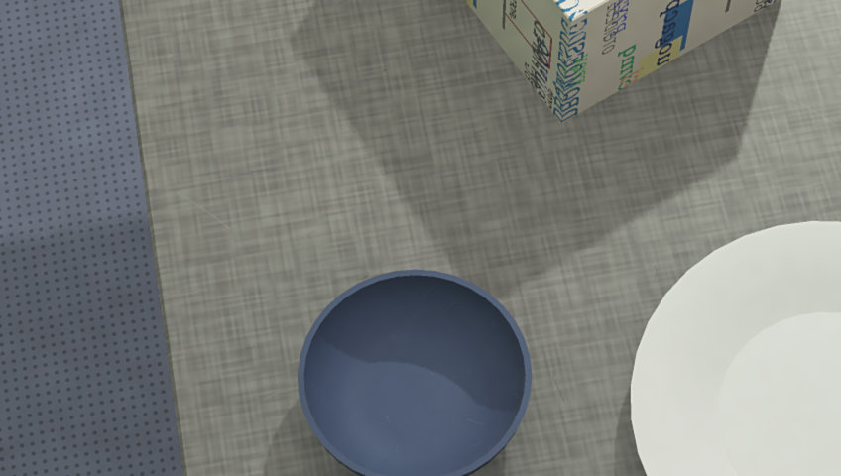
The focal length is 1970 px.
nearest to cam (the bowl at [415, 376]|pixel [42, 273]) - the bowl at [415, 376]
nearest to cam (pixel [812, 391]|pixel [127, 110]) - pixel [812, 391]
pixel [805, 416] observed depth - 92.2 cm
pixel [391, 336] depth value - 94.1 cm
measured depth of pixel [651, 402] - 91.3 cm
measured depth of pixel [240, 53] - 102.4 cm
